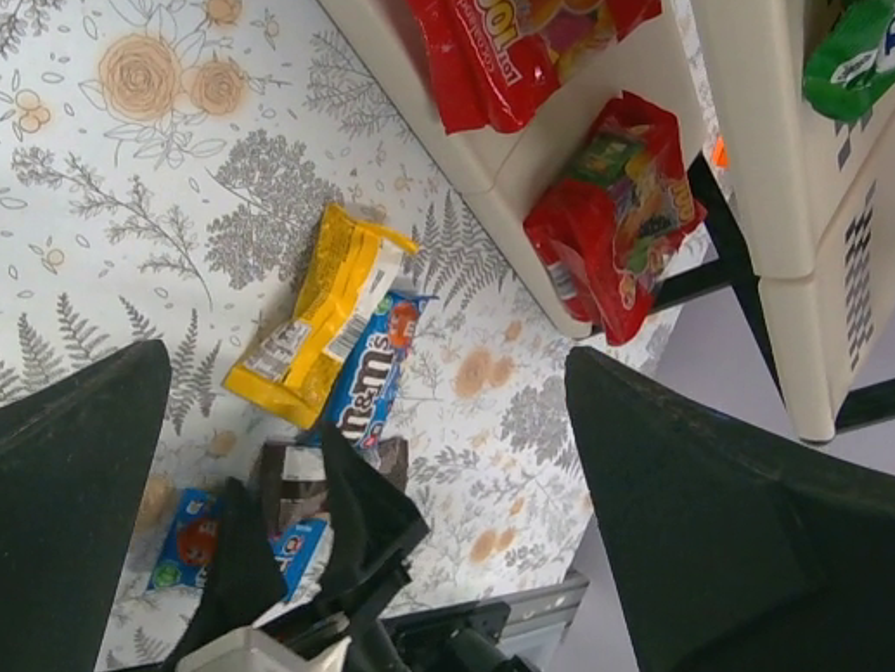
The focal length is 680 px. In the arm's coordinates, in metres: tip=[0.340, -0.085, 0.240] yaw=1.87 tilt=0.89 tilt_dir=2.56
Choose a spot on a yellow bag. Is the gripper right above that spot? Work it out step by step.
Yellow bag: at (286, 373)
Going straight down, the gripper lands at: (30, 186)
Gap right in the picture ≈ 0.119 m
Gap up in the picture ≈ -0.132 m
Picture right, in the arm's axes = (cos(yaw), sin(yaw)) = (cos(1.87), sin(1.87)) = (-0.295, 0.956)
Picture up, in the arm's axes = (-sin(yaw), cos(yaw)) = (-0.956, -0.295)
Move = gap right × picture right + gap up × picture up = 0.119 × (-0.295, 0.956) + (-0.132) × (-0.956, -0.295) = (0.091, 0.153) m
New position = tip + move = (0.340, -0.085) + (0.091, 0.153) = (0.431, 0.068) m
Length of the move = √(0.091² + 0.153²) = 0.178 m
Lined up (within 0.02 m)? 0.178 ≥ 0.02, so no
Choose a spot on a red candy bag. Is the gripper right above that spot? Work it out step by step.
Red candy bag: at (605, 229)
Going straight down, the gripper lands at: (30, 186)
Gap right in the picture ≈ 0.337 m
Gap up in the picture ≈ -0.068 m
Picture right, in the arm's axes = (cos(yaw), sin(yaw)) = (cos(1.87), sin(1.87)) = (-0.295, 0.956)
Picture up, in the arm's axes = (-sin(yaw), cos(yaw)) = (-0.956, -0.295)
Move = gap right × picture right + gap up × picture up = 0.337 × (-0.295, 0.956) + (-0.068) × (-0.956, -0.295) = (-0.034, 0.342) m
New position = tip + move = (0.340, -0.085) + (-0.034, 0.342) = (0.306, 0.257) m
Length of the move = √((-0.034)² + 0.342²) = 0.344 m
Lined up (within 0.02 m)? 0.344 ≥ 0.02, so no
